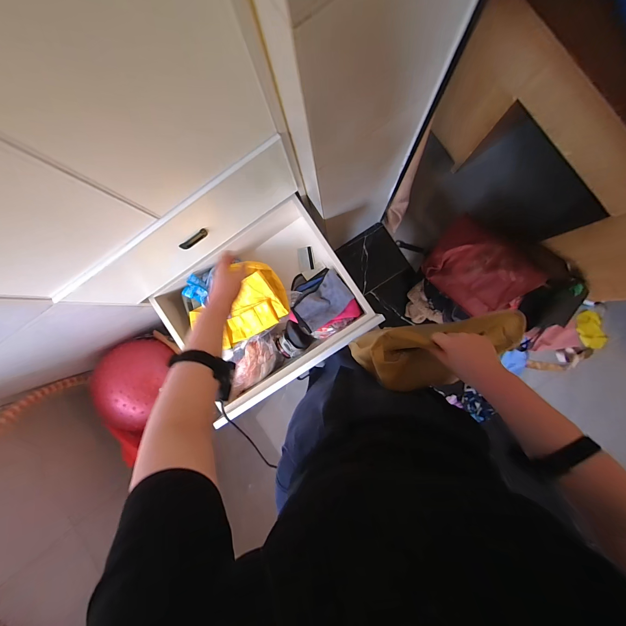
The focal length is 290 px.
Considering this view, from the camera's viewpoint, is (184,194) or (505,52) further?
(505,52)

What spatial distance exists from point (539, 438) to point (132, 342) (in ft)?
4.03

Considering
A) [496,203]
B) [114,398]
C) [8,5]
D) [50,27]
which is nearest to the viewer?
[8,5]

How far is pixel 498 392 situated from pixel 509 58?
103.6cm

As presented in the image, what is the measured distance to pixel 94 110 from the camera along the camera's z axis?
0.44m

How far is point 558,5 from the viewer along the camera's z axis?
750 millimetres

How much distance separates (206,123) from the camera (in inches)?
21.16

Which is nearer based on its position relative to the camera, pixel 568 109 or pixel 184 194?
pixel 184 194

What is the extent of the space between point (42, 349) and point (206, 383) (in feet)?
2.61

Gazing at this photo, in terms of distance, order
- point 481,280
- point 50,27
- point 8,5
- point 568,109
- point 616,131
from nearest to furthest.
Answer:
point 8,5
point 50,27
point 616,131
point 568,109
point 481,280

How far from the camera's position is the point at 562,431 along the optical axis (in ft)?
1.31

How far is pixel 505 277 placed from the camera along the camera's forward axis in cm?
108.8

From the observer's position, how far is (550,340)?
1273mm

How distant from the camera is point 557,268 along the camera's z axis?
3.860 feet

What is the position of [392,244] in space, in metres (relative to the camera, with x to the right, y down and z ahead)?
(0.398, -0.345, 1.464)

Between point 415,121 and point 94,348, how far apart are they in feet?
3.99

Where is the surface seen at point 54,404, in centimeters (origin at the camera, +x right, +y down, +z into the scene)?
(-95.9, 33.8, 107.8)

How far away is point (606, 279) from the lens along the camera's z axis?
3.606 ft

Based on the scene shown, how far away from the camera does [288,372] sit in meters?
0.89

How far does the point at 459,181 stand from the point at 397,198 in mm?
465

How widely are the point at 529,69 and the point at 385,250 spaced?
0.78 metres

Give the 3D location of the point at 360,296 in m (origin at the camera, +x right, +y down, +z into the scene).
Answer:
(0.149, -0.053, 0.906)
